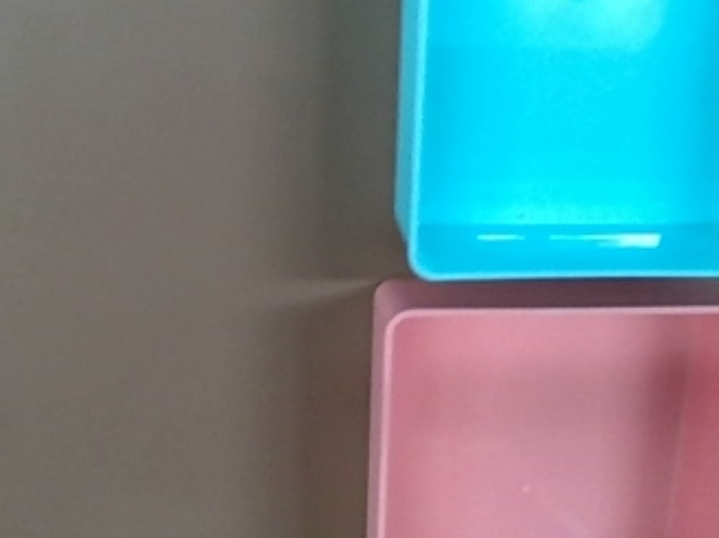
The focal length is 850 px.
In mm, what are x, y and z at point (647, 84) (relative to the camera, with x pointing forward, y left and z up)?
(566, -181, 118)

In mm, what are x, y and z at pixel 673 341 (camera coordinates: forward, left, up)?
(610, -211, -49)

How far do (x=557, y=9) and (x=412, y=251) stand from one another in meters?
0.193

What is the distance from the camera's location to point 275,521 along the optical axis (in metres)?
0.604

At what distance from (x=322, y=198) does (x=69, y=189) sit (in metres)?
0.163

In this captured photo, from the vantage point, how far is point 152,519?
1.940ft

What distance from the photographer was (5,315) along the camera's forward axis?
1.780 feet

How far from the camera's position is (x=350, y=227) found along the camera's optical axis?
0.561 metres

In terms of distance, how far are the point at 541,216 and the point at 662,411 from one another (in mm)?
167

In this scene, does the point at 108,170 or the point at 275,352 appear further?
the point at 275,352

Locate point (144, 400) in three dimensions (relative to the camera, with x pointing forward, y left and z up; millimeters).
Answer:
(570, 148, -90)

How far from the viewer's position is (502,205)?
22.56 inches

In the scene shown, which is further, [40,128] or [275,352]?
[275,352]

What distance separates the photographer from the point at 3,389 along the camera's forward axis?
0.554m

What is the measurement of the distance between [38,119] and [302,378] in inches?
9.60

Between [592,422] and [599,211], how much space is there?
0.149 metres

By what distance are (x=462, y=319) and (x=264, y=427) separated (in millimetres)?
154

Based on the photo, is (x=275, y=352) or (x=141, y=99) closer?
(x=141, y=99)

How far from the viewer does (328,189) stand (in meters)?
0.553

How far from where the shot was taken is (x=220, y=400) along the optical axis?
1.894 feet

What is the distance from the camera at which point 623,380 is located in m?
0.612
